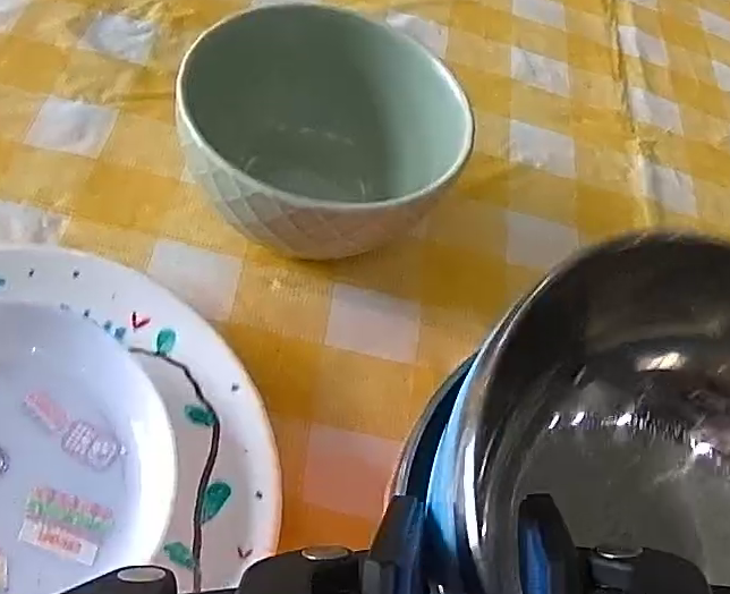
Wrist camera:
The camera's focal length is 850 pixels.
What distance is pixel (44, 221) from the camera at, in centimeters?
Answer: Approximately 27.8 cm
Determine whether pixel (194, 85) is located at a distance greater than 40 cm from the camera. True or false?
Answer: False
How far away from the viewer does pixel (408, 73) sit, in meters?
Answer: Approximately 0.298 m
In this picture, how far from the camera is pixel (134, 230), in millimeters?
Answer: Approximately 285 mm
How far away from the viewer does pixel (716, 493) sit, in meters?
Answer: Approximately 0.182 m
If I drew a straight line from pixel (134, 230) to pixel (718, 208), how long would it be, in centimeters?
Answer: Approximately 26.0 cm
